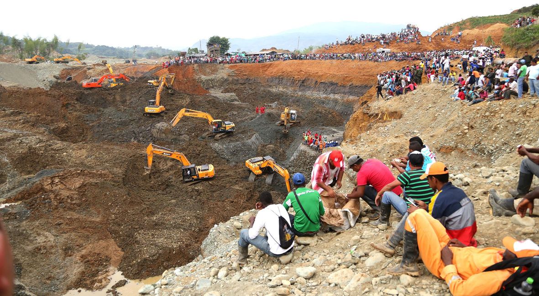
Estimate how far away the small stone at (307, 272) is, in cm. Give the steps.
Opposite edges: (295, 271), (316, 270)
Actual span ≈ 32.5 cm
Span in pixels = √((316 − 295)² + (271 − 270)²) = 21 px
Focal length ≈ 310 px
Depth = focal length × actual span ÷ span in pixels = 310 × 32.5 ÷ 21 = 479.8 cm
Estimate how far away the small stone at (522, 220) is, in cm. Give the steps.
Opposite edges: (510, 218), (535, 223)
Actual span ≈ 34.3 cm
Span in pixels = √((535 − 510)² + (223 − 218)²) = 25 px
Depth = focal length × actual span ÷ span in pixels = 310 × 34.3 ÷ 25 = 425.3 cm
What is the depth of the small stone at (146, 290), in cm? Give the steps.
Opposite edges: (138, 289), (154, 289)
Actual span ≈ 32.6 cm
Span in pixels = 154 − 138 = 16 px
Depth = focal length × actual span ÷ span in pixels = 310 × 32.6 ÷ 16 = 631.6 cm
